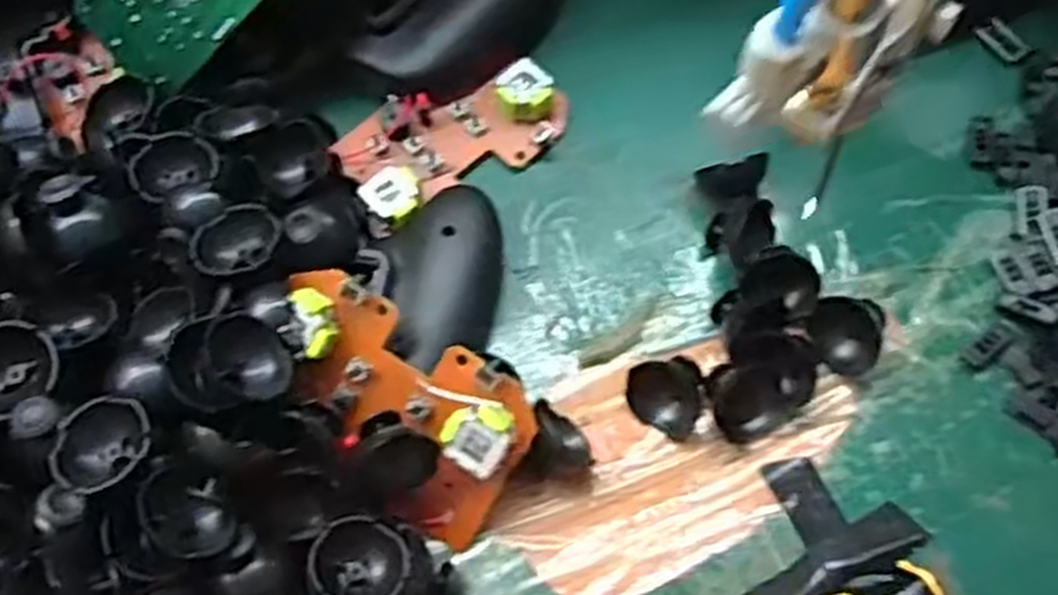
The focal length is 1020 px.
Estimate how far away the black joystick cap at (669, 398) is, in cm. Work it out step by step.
Opposite edges: (678, 355), (678, 442)
True span ≈ 2.8 cm
Apparent span = 442 - 355 = 87 px
Distance from the camera = focal length · true span / apparent span = 1020 · 2.8 / 87 = 32.8 cm
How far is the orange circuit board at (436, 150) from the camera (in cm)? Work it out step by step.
Opposite edges: (342, 172), (554, 82)
True span ≈ 8.5 cm
Apparent span = √((554 - 342)² + (172 - 82)²) = 230 px
Distance from the camera = focal length · true span / apparent span = 1020 · 8.5 / 230 = 37.7 cm
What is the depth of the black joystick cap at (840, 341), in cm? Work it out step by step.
Opposite edges: (845, 296), (845, 376)
True span ≈ 2.7 cm
Apparent span = 376 - 296 = 80 px
Distance from the camera = focal length · true span / apparent span = 1020 · 2.7 / 80 = 34.4 cm
